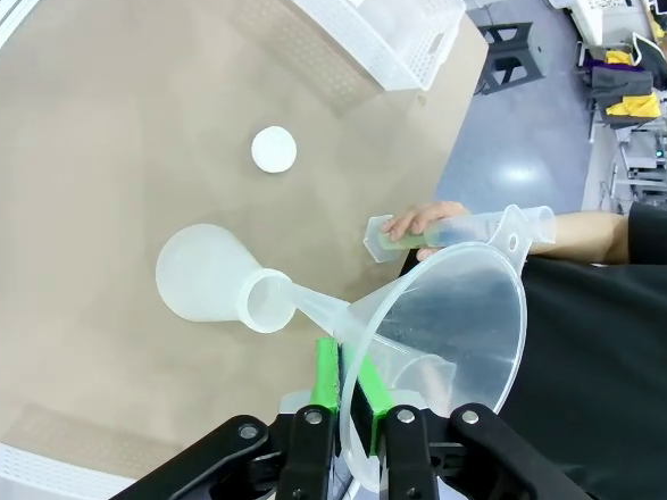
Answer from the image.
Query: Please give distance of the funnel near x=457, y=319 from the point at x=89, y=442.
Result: Looks like 0.411 m.
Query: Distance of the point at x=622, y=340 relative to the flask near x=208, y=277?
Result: That's roughly 0.451 m.
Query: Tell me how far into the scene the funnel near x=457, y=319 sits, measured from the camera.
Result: The funnel near x=457, y=319 sits about 0.179 m away.
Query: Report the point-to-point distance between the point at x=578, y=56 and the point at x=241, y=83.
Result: roughly 4.116 m
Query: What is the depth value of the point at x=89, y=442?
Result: I'd estimate 0.361 m.
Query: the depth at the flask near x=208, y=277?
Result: Around 0.332 m.
